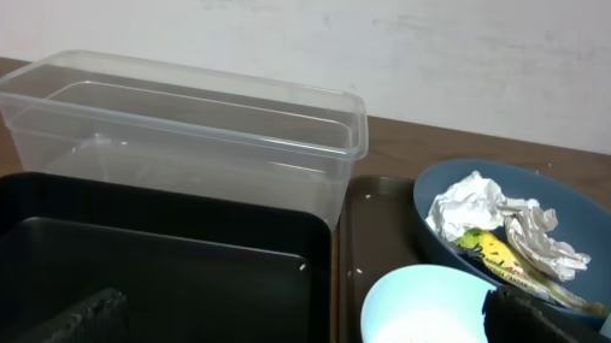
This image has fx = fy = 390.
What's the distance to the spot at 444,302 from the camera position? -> 28.1 cm.
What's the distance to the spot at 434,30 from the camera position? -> 55.1 cm.
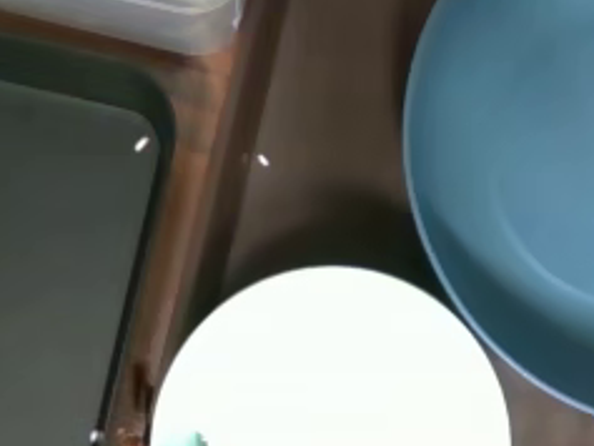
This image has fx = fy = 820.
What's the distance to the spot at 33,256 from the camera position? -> 31.7 cm.
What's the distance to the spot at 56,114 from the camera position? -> 32.3 cm.
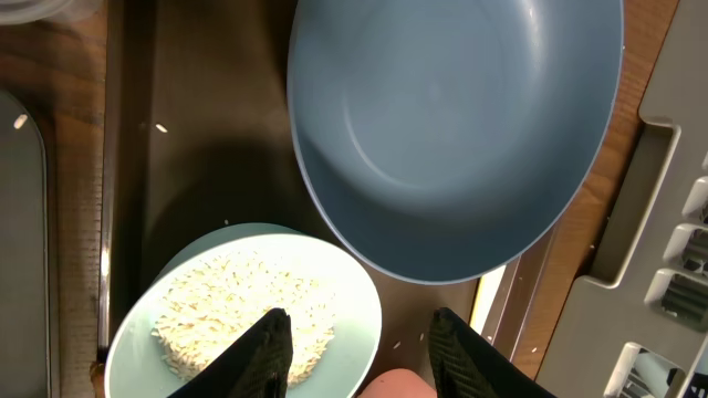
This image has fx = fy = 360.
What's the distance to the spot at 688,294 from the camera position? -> 28.0 cm.
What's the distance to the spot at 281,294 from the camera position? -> 19.8 cm.
